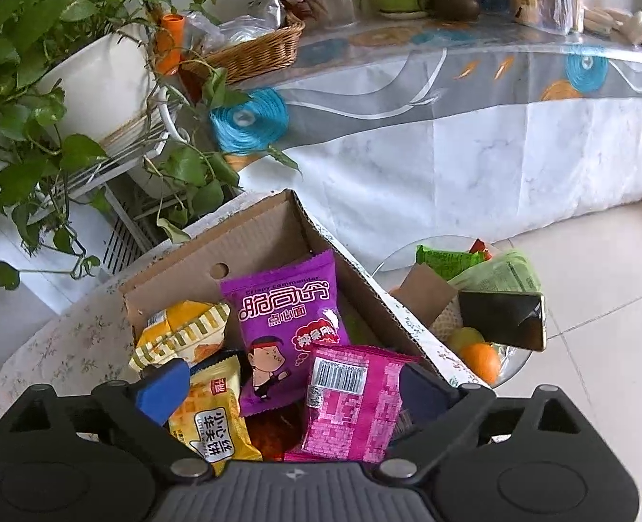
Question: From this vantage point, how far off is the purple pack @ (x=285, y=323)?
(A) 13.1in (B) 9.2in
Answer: B

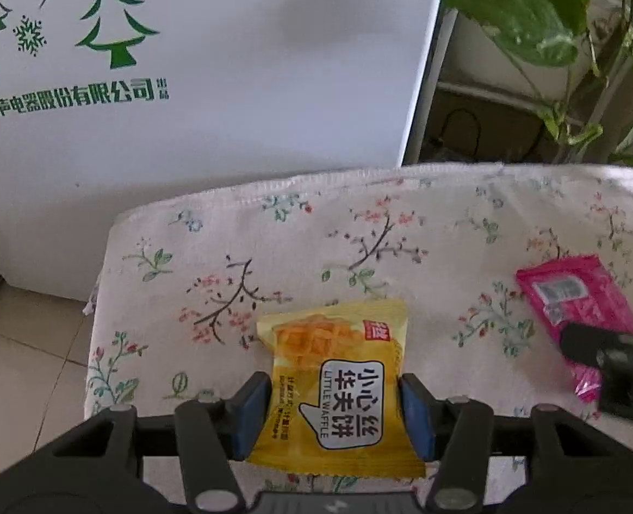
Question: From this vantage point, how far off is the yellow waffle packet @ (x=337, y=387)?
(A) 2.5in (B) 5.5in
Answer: B

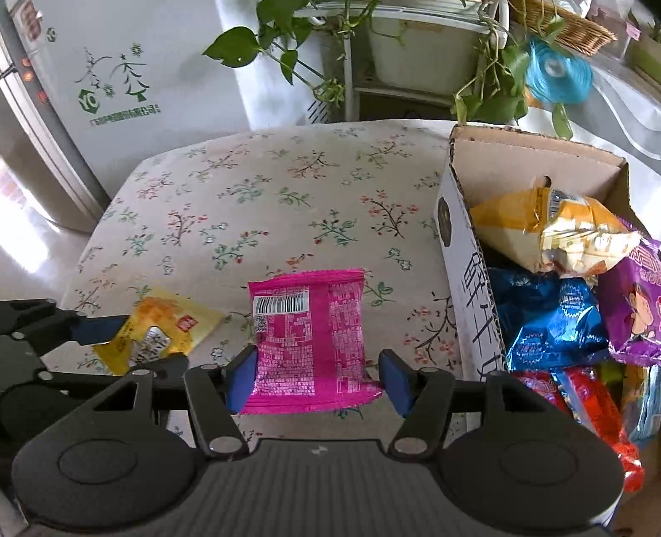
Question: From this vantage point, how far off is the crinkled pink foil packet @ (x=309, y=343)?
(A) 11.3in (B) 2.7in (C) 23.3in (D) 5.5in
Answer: D

